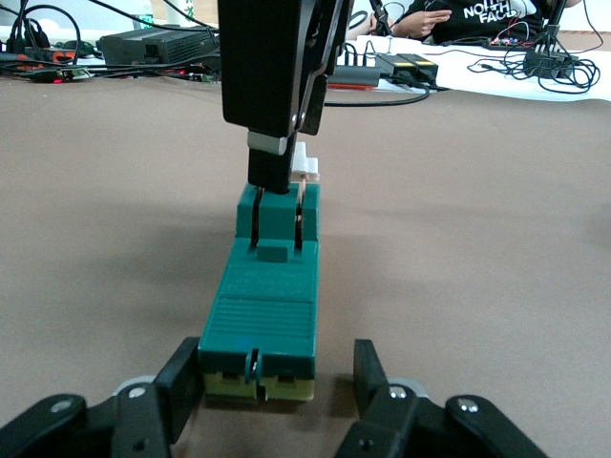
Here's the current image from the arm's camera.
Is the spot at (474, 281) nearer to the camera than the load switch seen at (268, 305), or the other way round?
The load switch seen at (268, 305).
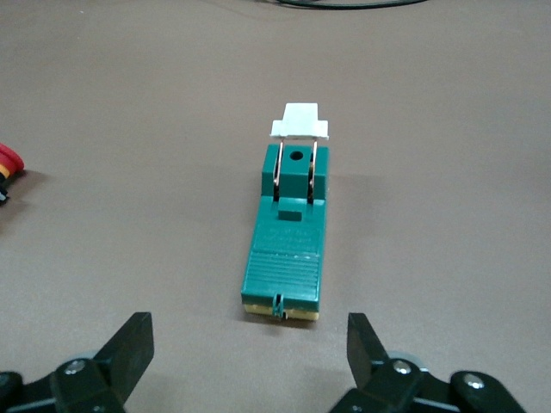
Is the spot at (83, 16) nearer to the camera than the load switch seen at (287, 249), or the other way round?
The load switch seen at (287, 249).
